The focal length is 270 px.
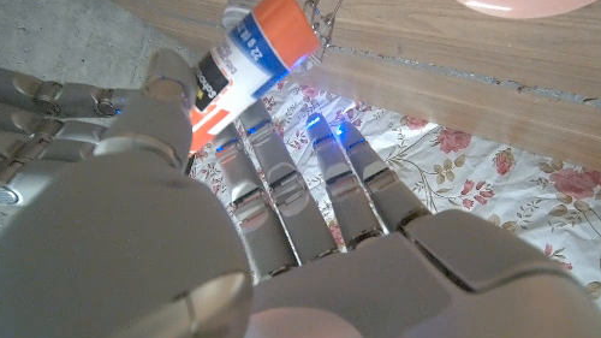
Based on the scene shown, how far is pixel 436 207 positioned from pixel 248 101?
0.52 m

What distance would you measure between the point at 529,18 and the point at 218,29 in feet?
1.70

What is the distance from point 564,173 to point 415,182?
24.8cm

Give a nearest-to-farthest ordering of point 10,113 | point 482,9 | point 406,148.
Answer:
point 10,113 < point 482,9 < point 406,148

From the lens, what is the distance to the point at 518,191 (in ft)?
1.54

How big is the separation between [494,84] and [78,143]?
39.0 cm

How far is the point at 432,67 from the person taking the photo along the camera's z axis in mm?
335

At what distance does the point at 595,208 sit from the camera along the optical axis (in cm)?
41.6

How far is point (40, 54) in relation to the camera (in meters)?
0.66

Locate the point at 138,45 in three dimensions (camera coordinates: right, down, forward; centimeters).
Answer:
(-43.9, -30.7, 79.4)

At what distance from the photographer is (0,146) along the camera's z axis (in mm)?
145

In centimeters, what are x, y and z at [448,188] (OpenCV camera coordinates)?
(30.3, 3.7, 52.8)

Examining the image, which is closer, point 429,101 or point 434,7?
point 434,7

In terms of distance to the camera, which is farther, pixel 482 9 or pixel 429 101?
pixel 429 101

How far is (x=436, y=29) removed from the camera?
260 millimetres

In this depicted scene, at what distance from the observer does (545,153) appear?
449mm

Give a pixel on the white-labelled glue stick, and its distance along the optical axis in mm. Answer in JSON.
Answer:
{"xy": [253, 58], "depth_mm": 109}

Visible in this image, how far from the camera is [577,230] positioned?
417mm
